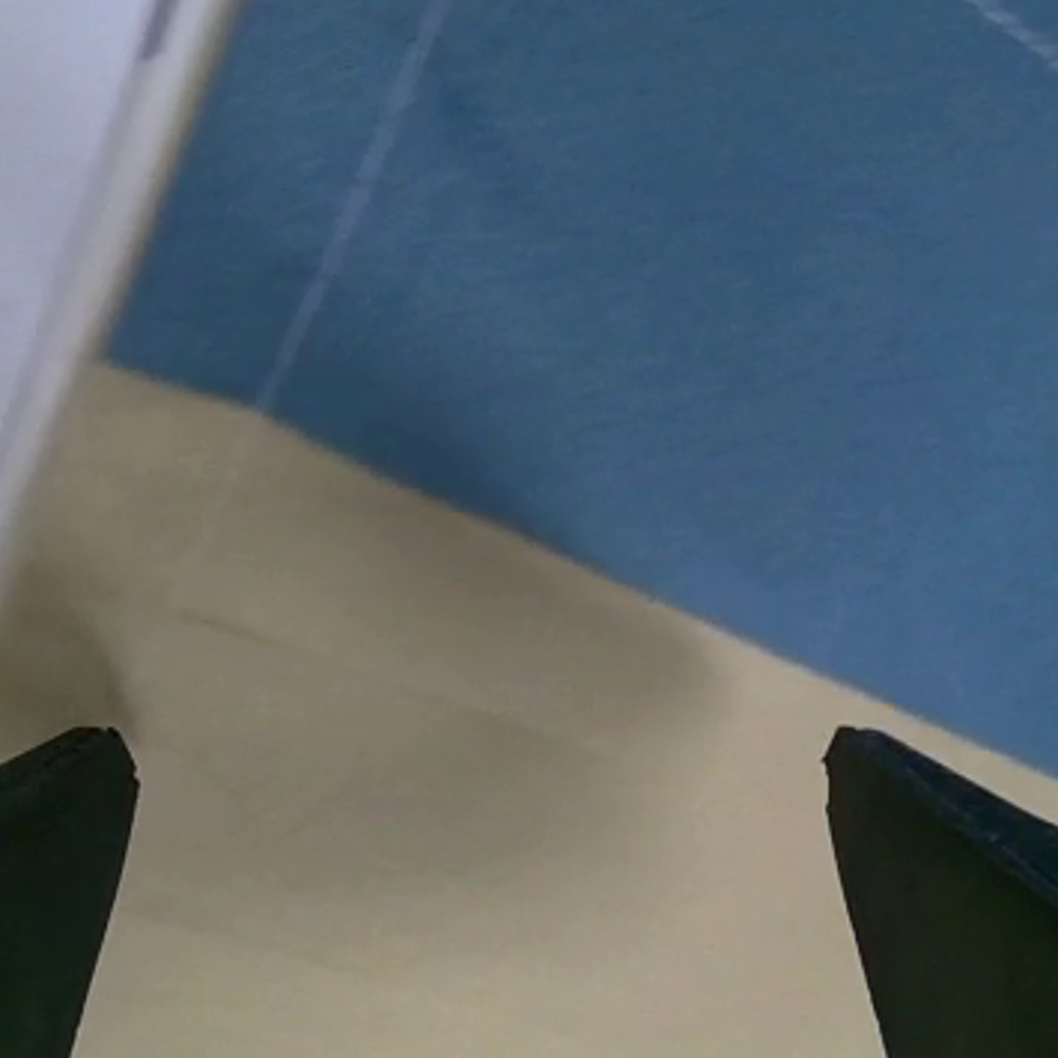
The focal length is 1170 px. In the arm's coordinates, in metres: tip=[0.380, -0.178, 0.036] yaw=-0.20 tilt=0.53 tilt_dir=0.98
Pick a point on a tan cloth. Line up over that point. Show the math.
Tan cloth: at (475, 1026)
Going straight down, the gripper lands at: (453, 696)
Offset right in the picture ≈ 0.003 m
Offset up in the picture ≈ -0.063 m
Picture right, in the arm's axes = (cos(yaw), sin(yaw)) = (cos(-0.20), sin(-0.20)) = (0.980, -0.199)
Picture up, in the arm's axes = (-sin(yaw), cos(yaw)) = (0.199, 0.980)
Move = offset right * picture right + offset up * picture up = 0.003 * (0.980, -0.199) + (-0.063) * (0.199, 0.980) = (-0.010, -0.062) m
Goal = tip + move = (0.380, -0.178) + (-0.010, -0.062) = (0.370, -0.240) m
Distance to move = sqrt((-0.010)^2 + (-0.062)^2) = 0.063 m
Lined up already (within 0.02 m)? 0.063 >= 0.02, so no
